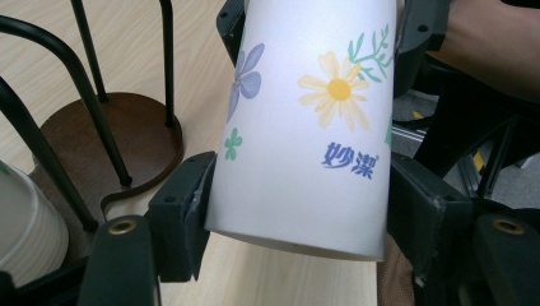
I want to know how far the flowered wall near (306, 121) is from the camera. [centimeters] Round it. 7 centimeters
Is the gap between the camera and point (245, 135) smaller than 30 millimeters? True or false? false
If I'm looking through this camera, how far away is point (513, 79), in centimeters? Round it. 26 centimeters
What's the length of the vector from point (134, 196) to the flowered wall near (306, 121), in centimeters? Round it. 19 centimeters
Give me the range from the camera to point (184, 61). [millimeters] 320 millimeters
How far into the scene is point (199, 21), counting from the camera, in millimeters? 383 millimeters
